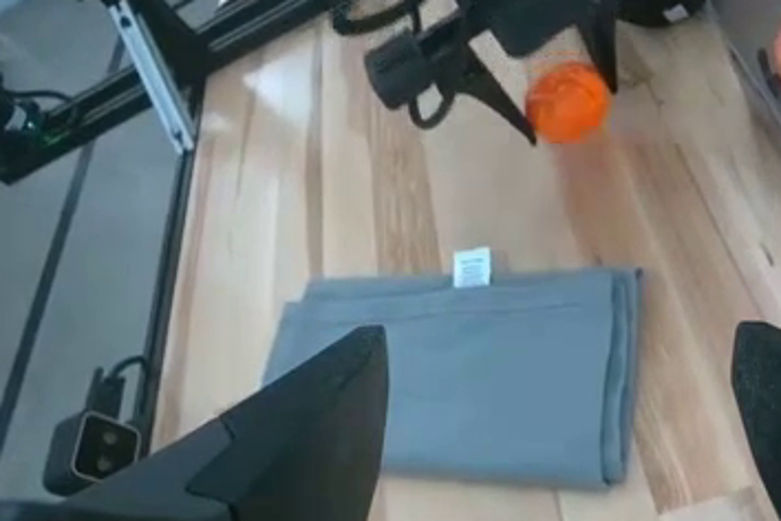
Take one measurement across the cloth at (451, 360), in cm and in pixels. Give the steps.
Real size ≈ 10.7 cm
Endpoints: (445, 476), (455, 291)
Apparent size = √((455 − 445)² + (476 − 291)²) = 185 px
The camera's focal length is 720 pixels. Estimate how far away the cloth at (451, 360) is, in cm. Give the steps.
Depth = focal length × real size / apparent size = 720 × 10.7 / 185 = 41.6 cm
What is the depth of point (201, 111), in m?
0.707
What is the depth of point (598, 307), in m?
0.377
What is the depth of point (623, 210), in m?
0.423
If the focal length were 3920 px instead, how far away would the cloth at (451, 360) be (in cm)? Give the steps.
Depth = focal length × real size / apparent size = 3920 × 10.7 / 185 = 226.7 cm
